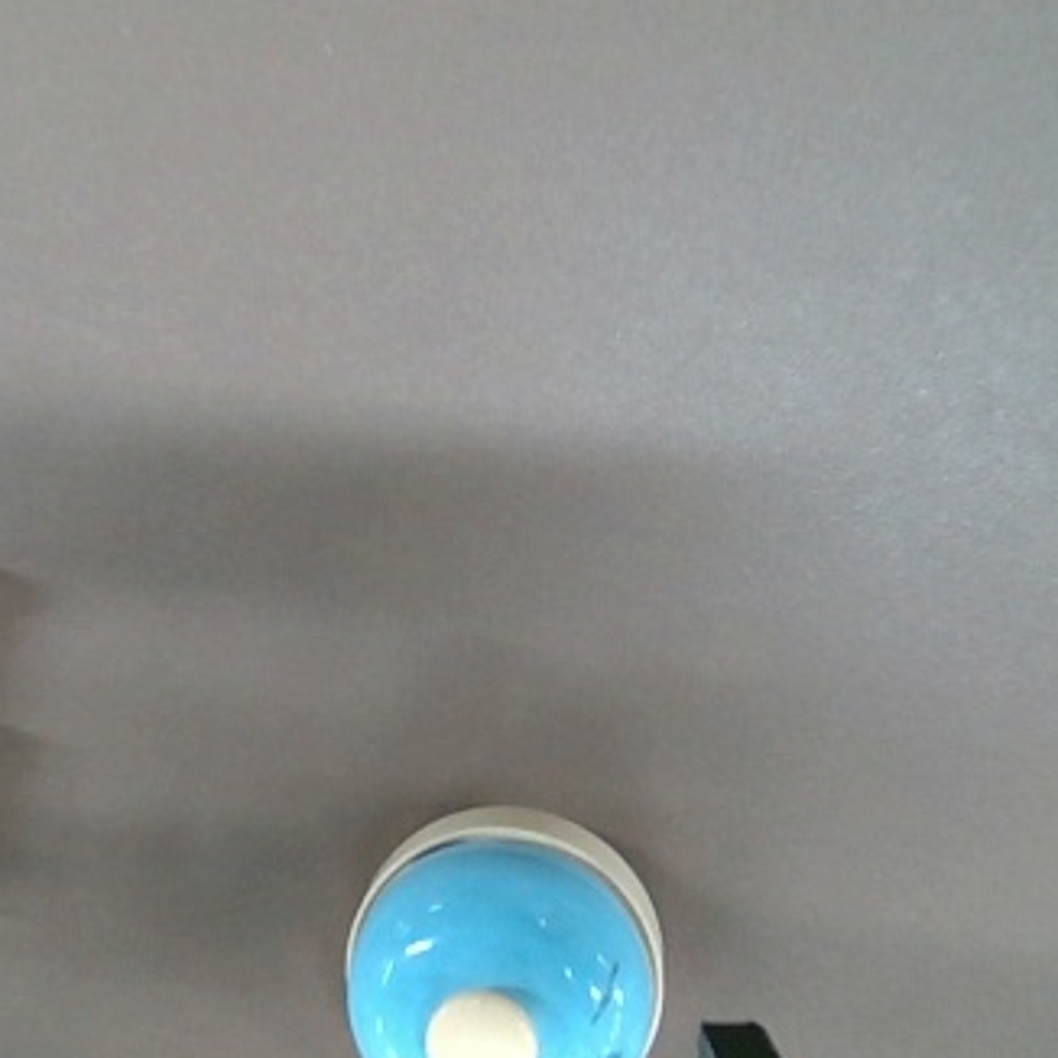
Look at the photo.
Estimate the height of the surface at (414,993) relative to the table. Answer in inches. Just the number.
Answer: 1.3
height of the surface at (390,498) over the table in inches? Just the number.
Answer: 0.0
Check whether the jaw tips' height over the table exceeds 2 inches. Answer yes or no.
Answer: Yes
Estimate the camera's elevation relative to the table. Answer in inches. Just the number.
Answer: 9.8
